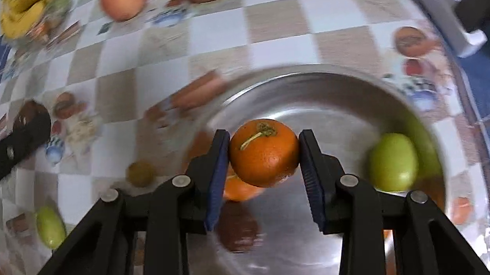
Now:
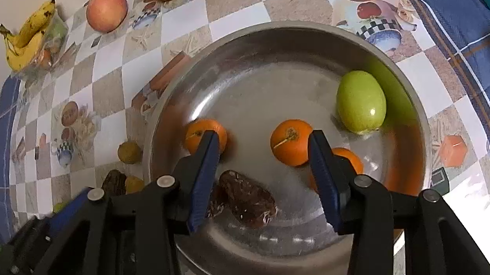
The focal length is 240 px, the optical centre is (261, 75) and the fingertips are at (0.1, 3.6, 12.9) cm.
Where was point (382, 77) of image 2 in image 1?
[417, 138]
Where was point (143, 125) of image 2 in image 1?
[156, 144]
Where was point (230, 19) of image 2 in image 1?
[274, 45]
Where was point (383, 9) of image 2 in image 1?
[426, 69]
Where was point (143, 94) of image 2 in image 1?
[161, 108]
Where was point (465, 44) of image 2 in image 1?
[486, 114]
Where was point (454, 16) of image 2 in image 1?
[481, 85]
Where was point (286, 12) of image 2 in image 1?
[335, 52]
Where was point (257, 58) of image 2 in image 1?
[300, 99]
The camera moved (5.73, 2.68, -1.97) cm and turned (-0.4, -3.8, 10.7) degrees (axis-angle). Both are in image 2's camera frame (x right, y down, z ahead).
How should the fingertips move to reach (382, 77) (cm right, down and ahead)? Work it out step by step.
Same point in image 1: (417, 138)
Lens distortion: too large to triangulate
Depth ~ 17.6 cm
Right of the camera ~ 9.8 cm
Down from the camera ~ 0.2 cm
From the fingertips = (right, down, depth) - fingertips = (9.8, 0.2, 17.6) - (0.1, 3.6, 12.9) = (9.7, -3.4, 4.7) cm
Between the fingers? no
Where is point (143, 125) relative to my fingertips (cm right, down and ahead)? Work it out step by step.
Same point in image 1: (156, 144)
Lens distortion: too large to triangulate
Depth ~ 23.9 cm
Right of the camera ~ -13.1 cm
Down from the camera ~ 5.5 cm
From the fingertips = (right, down, depth) - fingertips = (-13.1, 5.5, 23.9) - (0.1, 3.6, 12.9) = (-13.2, 1.9, 11.0) cm
Between the fingers? no
